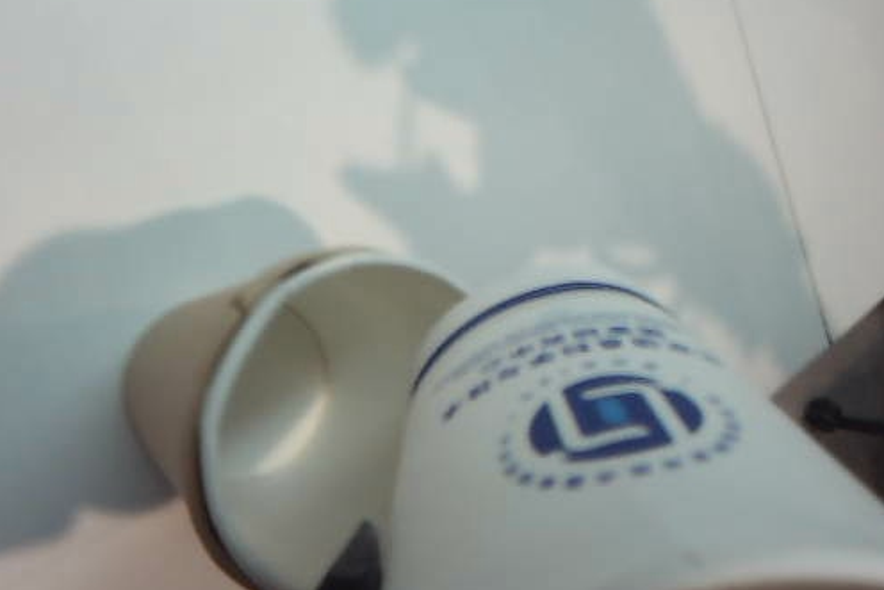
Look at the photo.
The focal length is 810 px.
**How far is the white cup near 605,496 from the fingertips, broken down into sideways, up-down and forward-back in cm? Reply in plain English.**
Go 2.3 centimetres right, 1.9 centimetres up and 0.8 centimetres back.

